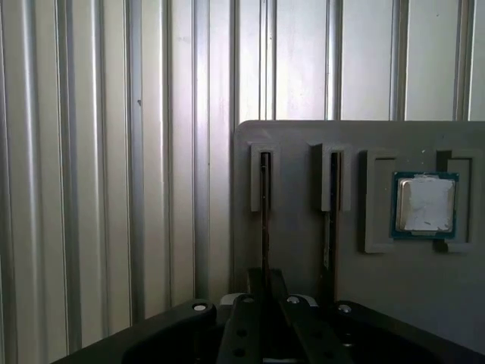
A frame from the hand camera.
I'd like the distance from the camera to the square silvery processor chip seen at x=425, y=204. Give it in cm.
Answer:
16.3 cm
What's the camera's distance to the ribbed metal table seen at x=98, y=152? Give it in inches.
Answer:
7.0 in
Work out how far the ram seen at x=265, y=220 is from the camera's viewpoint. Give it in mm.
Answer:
166 mm
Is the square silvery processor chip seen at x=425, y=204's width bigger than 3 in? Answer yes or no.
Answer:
no
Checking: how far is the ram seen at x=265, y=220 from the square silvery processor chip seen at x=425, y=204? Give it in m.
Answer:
0.088 m
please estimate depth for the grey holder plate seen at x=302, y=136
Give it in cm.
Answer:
16.9 cm
